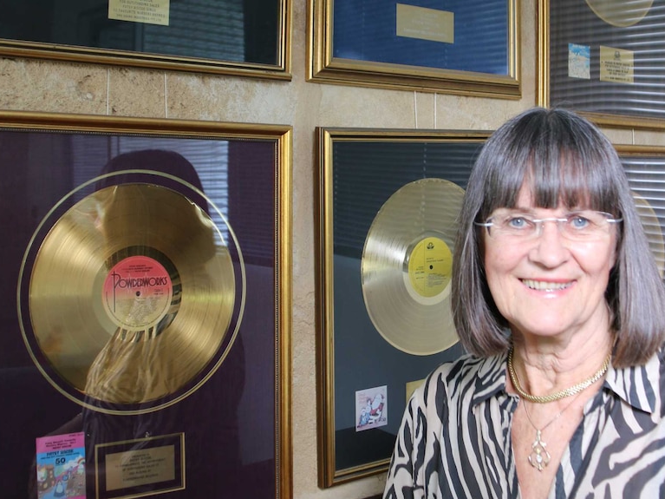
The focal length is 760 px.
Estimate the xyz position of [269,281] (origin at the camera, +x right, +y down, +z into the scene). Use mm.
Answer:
(-113, 57, 1363)

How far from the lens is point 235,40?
1.31 m

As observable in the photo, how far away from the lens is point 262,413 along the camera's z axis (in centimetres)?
137

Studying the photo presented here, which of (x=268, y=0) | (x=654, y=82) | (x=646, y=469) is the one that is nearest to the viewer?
(x=646, y=469)

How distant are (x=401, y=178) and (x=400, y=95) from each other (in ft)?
0.55

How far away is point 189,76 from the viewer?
1.29 meters

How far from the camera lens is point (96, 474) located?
121 cm

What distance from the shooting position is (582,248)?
1073mm

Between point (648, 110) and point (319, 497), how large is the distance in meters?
1.29

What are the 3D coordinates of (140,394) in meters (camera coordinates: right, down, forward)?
(-0.31, 0.23, 1.24)

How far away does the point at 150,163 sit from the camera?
1236mm

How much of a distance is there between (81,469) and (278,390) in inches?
14.2

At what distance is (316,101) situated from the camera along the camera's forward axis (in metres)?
1.43

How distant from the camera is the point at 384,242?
59.6 inches

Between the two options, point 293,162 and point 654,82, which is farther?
point 654,82

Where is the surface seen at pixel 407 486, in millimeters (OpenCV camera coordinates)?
(131, 410, 1323)

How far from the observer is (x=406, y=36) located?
1.51 m

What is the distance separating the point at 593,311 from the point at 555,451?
216 mm

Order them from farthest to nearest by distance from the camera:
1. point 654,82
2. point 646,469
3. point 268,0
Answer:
point 654,82 > point 268,0 > point 646,469

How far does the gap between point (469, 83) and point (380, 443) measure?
768 mm

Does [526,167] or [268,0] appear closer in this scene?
[526,167]

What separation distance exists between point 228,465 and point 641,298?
28.9 inches

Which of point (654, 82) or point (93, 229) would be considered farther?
point (654, 82)
